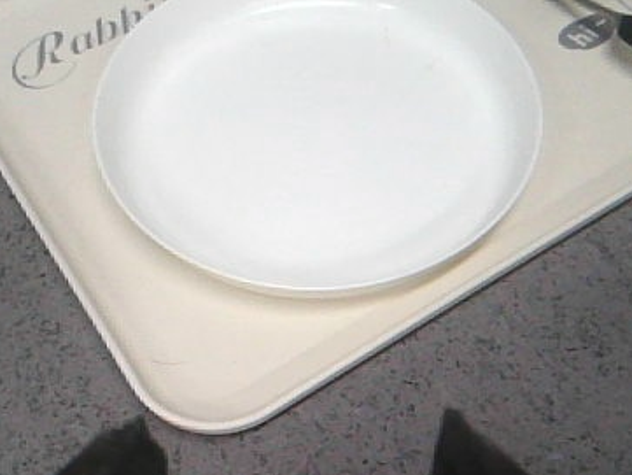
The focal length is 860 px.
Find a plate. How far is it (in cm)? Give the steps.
Location: (317, 123)
Opposite edges: (93, 126), (540, 126)
Size in the image = 540 - 93 = 447 px
True size ~ 18.2 cm
Distance from the camera = focal length * true size / size in the image = 860 * 18.2 / 447 = 35.0 cm
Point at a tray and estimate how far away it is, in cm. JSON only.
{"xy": [216, 354], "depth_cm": 31.4}
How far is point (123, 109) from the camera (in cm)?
36.5
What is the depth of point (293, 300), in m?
0.324
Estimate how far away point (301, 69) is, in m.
0.386
